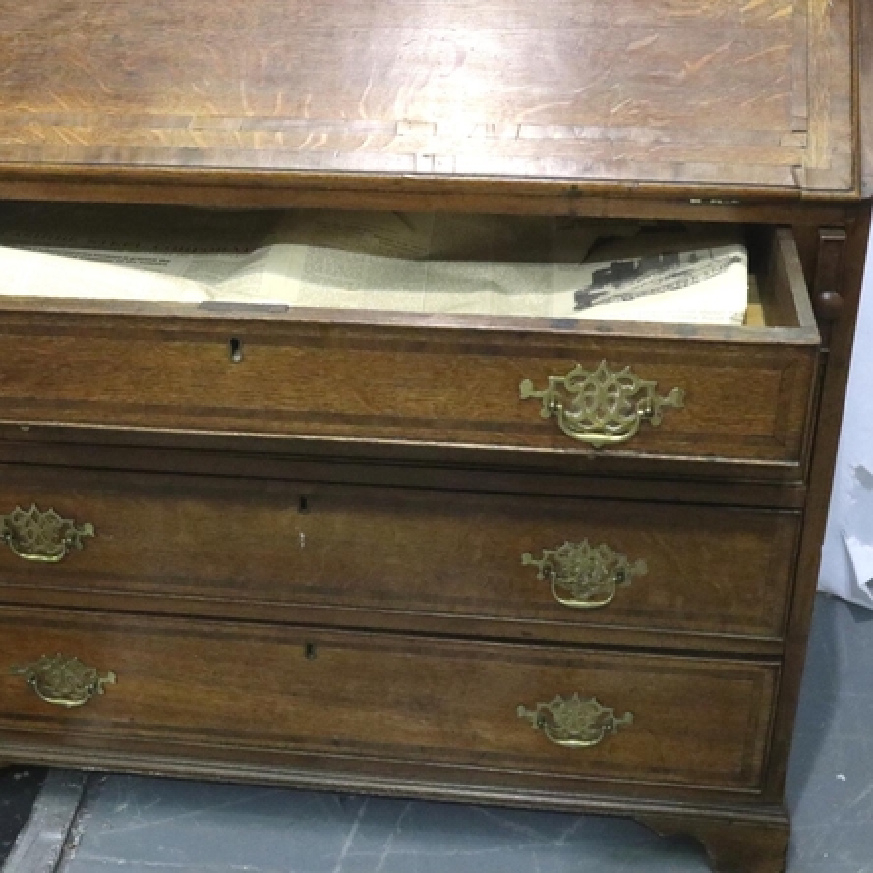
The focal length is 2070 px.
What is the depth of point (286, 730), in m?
1.752
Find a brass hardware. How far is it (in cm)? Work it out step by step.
Pixel: (602, 404)
Edge pixels: (520, 396), (681, 406)
Size in pixels = sqrt((681 - 520)^2 + (406 - 396)^2) = 161 px
Actual size: about 11.4 cm
Depth = focal length * actual size / size in pixels = 2070 * 11.4 / 161 = 146.6 cm
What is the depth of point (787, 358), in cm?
141.7
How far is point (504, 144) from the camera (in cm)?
153.1
